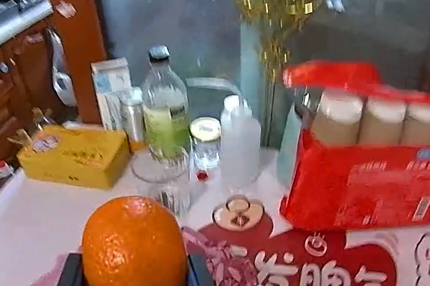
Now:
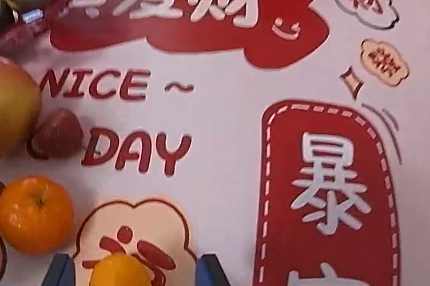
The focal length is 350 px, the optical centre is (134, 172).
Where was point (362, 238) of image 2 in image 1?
out of view
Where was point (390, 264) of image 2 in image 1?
out of view
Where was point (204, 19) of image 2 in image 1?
out of view
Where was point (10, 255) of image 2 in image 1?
out of view
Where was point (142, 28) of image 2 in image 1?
out of view
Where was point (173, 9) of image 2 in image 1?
out of view
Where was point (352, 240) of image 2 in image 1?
out of view
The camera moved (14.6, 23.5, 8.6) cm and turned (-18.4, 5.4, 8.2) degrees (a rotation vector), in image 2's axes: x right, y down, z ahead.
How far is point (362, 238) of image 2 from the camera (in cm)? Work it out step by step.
Same point in image 1: out of view, so can't triangulate
Depth ≈ 17.7 cm
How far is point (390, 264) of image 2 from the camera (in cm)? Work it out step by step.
Same point in image 1: out of view, so can't triangulate
Depth ≈ 16.5 cm
